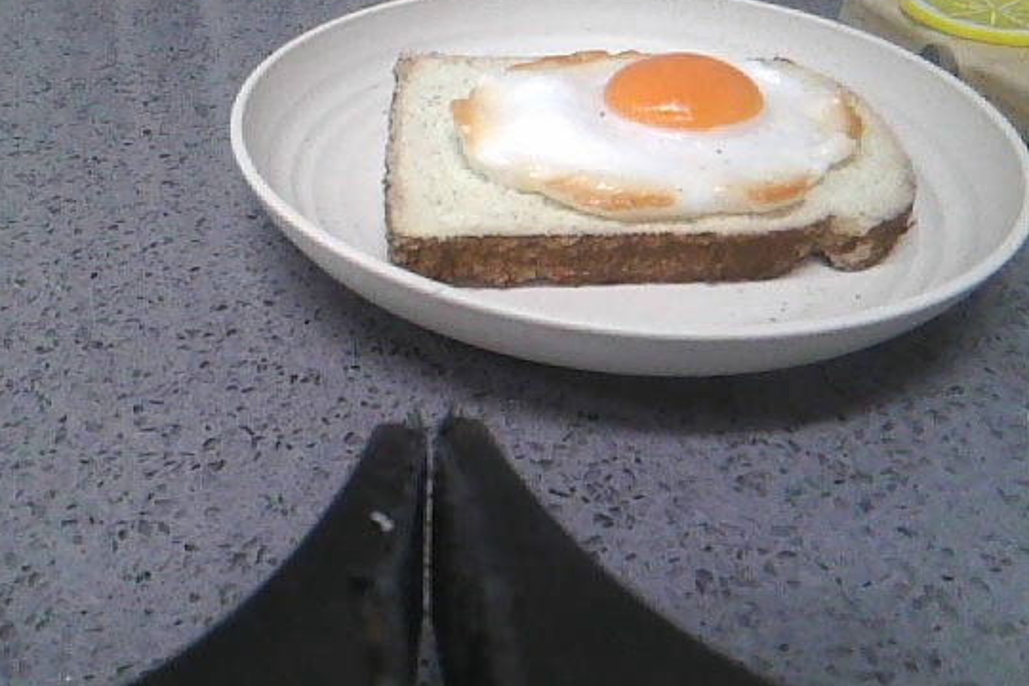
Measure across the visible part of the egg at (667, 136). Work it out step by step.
True span ≈ 10.4 cm
Edges: (460, 136), (856, 136)
Apparent span = 856 − 460 = 396 px
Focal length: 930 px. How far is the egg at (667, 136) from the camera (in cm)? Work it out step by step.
Depth = focal length × true span ÷ apparent span = 930 × 10.4 ÷ 396 = 24.4 cm
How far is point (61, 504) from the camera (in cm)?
17.0
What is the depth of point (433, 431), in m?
0.190
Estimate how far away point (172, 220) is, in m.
0.253
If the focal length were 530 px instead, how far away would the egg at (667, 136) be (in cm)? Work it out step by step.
Depth = focal length × true span ÷ apparent span = 530 × 10.4 ÷ 396 = 13.9 cm
